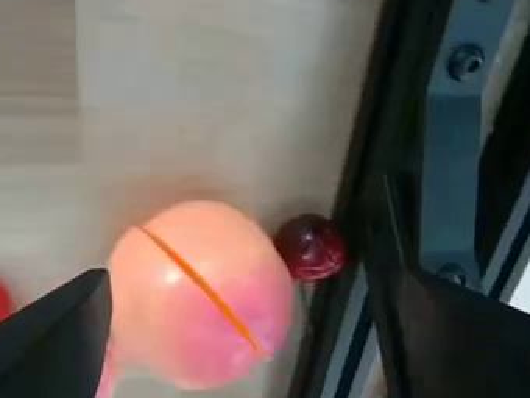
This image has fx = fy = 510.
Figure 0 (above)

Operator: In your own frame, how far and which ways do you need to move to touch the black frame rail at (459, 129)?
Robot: Looks like 5.0 cm right, 2.8 cm up and 3.3 cm forward.
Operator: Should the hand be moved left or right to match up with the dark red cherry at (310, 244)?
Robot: The dark red cherry at (310, 244)? right.
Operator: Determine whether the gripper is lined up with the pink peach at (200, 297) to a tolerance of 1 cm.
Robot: no
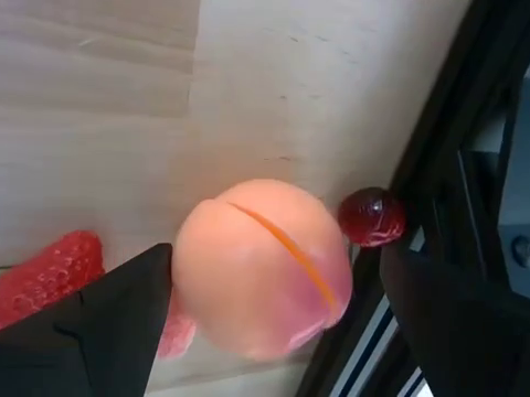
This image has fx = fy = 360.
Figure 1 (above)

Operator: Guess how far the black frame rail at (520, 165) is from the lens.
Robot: 10.1 cm.
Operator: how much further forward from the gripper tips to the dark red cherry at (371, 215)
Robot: Approximately 2.0 cm.
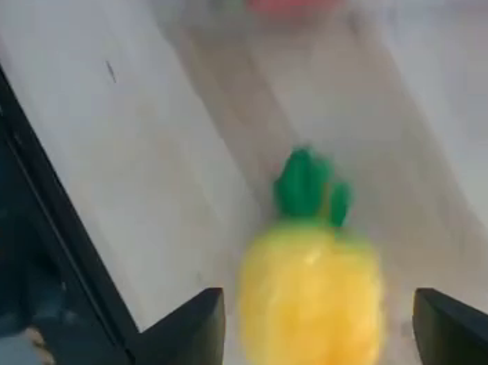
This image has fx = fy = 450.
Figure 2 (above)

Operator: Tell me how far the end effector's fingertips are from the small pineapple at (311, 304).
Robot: My estimate: 2.7 cm.
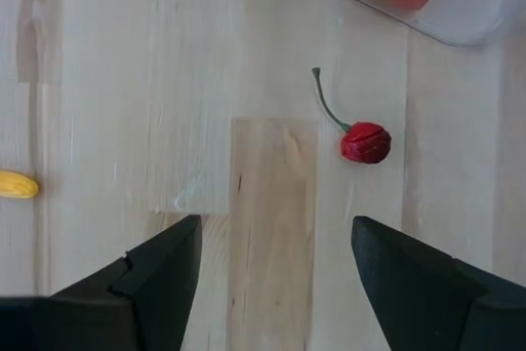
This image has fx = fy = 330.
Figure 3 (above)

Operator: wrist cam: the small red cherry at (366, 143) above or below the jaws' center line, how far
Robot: Target offset 1.6 cm up.
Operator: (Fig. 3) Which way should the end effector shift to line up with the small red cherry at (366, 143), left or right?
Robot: Right, as far as I can tell.
